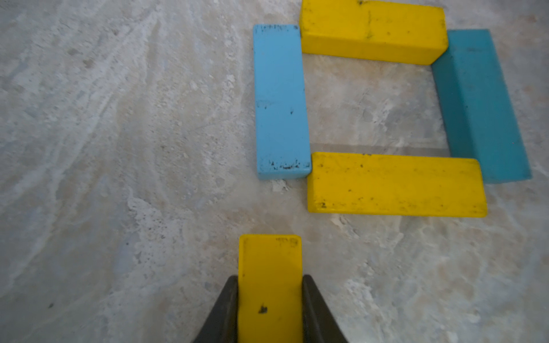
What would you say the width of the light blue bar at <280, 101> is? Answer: About 1.1 inches.
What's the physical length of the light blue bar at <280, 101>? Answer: About 3.4 inches.
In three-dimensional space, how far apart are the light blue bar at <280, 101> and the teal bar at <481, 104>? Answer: About 4.6 inches.
